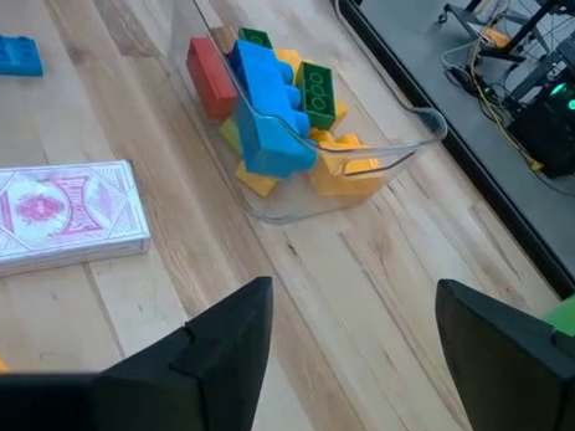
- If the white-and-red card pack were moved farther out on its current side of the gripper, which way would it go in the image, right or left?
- Left.
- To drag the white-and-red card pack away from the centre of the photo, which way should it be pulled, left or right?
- Left.
